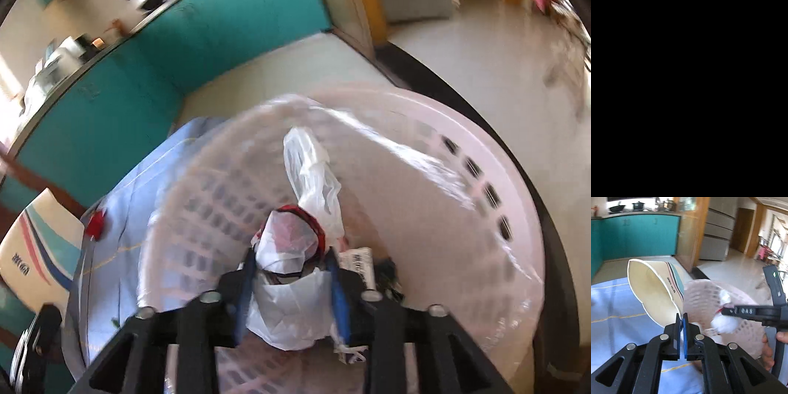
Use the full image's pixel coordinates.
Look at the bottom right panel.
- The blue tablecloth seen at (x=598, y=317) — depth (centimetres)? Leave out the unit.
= 21.5
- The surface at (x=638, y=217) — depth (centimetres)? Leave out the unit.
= 112.5
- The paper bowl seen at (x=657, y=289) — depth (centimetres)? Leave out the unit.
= 14.6
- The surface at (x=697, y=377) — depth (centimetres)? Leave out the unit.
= 16.3
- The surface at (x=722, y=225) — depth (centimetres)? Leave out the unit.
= 160.4
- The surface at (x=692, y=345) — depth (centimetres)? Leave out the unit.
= 7.5
